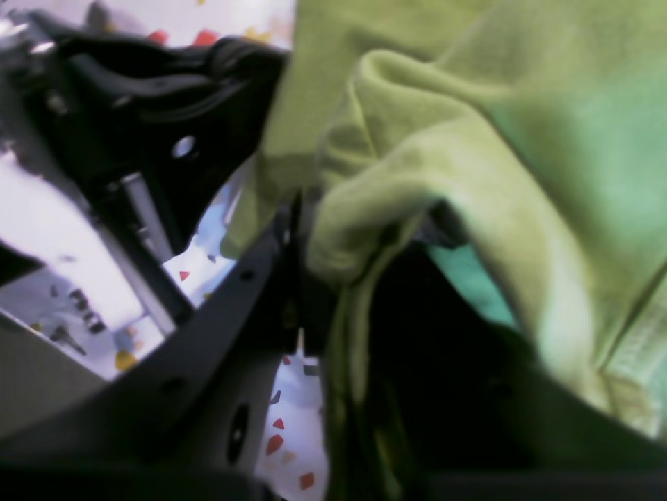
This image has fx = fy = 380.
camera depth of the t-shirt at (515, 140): 4 in
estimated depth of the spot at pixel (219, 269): 8 in
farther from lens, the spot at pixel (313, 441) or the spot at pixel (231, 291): the spot at pixel (313, 441)
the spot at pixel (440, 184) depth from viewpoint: 3 in
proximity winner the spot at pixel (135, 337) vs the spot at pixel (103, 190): the spot at pixel (103, 190)
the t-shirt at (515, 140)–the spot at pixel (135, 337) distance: 9 in
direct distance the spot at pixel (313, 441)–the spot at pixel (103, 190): 7 in
